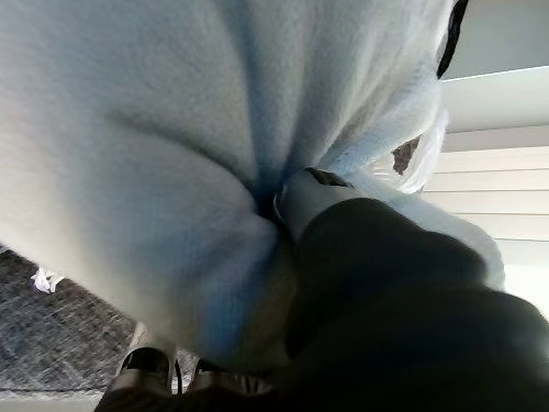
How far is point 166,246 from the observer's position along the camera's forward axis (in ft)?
0.22

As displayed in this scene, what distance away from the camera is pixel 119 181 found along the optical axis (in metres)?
0.06

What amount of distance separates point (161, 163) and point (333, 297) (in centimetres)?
4.2

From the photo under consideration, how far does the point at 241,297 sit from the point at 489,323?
4.3 centimetres

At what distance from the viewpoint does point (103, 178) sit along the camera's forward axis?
0.06 metres

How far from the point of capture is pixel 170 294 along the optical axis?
0.07 metres

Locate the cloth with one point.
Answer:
(122, 109)

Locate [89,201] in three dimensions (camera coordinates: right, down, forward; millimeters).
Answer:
(-37, -1, 64)

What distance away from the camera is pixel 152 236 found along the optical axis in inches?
2.63

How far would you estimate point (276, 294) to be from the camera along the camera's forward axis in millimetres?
73

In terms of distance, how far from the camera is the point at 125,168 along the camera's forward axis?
64 millimetres

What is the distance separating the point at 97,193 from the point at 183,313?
0.101 feet

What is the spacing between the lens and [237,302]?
7.1 cm

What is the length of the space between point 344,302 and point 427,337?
12 millimetres

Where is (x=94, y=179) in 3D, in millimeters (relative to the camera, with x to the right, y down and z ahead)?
(-35, -5, 63)
